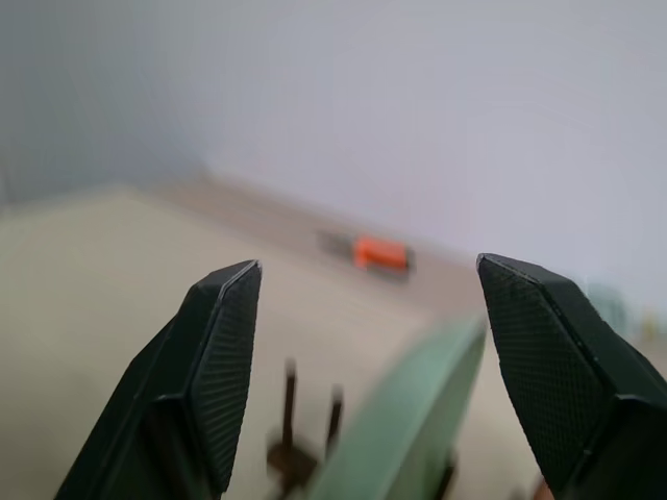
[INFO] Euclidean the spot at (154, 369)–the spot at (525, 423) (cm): 6.7
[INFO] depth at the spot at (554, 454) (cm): 6.8
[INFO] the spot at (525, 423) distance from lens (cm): 7.7
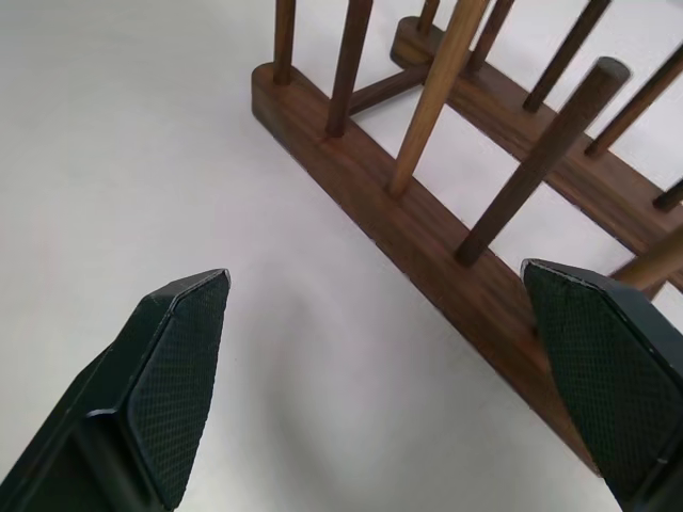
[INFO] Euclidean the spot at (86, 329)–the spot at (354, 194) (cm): 10.9
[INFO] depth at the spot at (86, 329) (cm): 13.8
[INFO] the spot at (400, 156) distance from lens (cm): 15.4
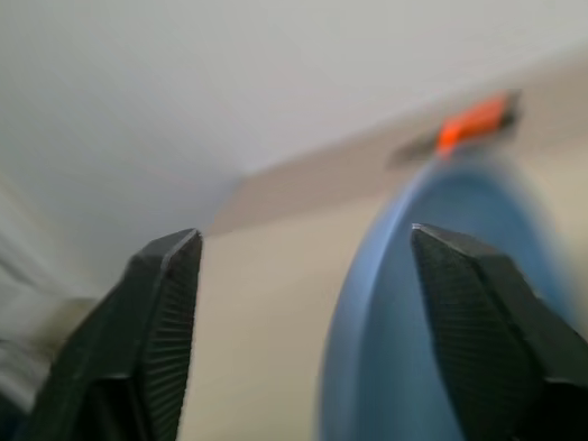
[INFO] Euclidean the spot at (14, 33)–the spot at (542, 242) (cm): 97.4
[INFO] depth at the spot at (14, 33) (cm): 81.7
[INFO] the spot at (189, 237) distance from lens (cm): 8.9
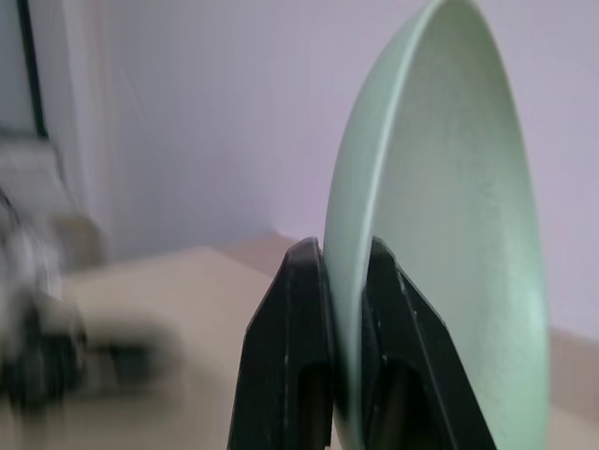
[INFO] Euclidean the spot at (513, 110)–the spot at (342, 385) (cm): 16.2
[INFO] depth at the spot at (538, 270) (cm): 19.4
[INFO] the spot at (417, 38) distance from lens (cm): 7.5
